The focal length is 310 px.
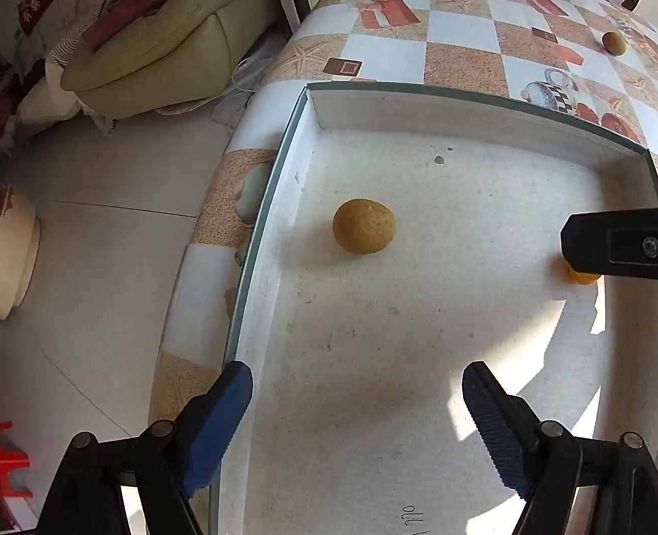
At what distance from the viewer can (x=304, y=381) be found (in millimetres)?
140

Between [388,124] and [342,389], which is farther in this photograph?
[388,124]

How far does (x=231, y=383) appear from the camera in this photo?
0.10 meters

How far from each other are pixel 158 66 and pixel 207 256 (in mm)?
1009

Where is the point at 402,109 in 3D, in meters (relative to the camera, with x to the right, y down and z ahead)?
(0.039, -0.087, 0.153)

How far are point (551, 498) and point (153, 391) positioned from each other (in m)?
0.20

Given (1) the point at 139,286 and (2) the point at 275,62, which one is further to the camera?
(1) the point at 139,286

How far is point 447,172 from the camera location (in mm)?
155

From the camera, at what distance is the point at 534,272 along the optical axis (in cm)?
12.9

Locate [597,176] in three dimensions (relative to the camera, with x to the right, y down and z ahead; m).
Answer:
(0.164, -0.060, 0.134)

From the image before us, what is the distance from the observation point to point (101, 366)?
859 mm

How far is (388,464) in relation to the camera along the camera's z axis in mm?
119

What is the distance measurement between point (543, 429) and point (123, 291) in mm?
1149

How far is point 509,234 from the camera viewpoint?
5.41 inches

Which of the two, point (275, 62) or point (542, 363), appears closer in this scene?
point (542, 363)

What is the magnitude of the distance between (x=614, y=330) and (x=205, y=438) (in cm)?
18.9

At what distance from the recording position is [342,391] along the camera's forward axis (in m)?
0.14
